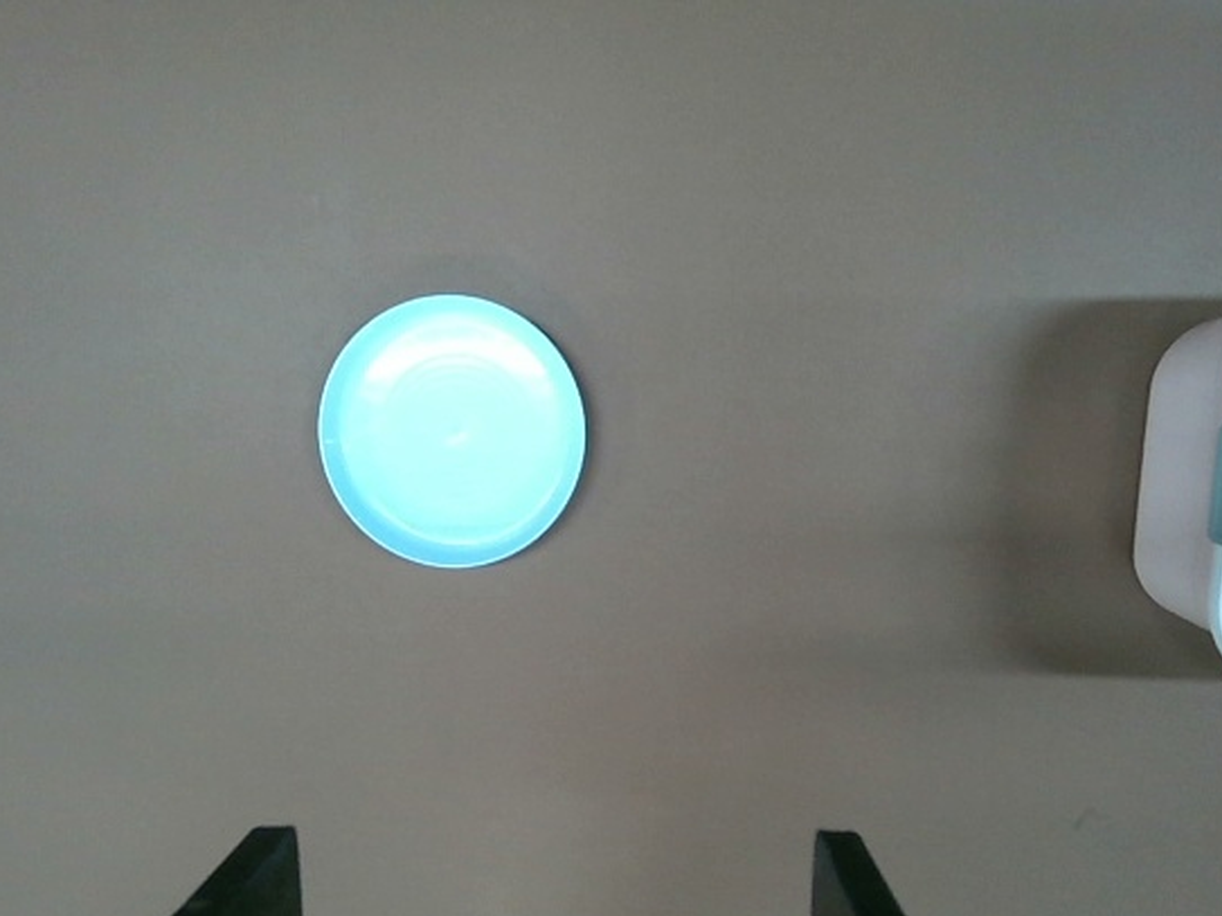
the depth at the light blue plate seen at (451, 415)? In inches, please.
23.8 in

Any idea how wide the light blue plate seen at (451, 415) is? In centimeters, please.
18.3 cm

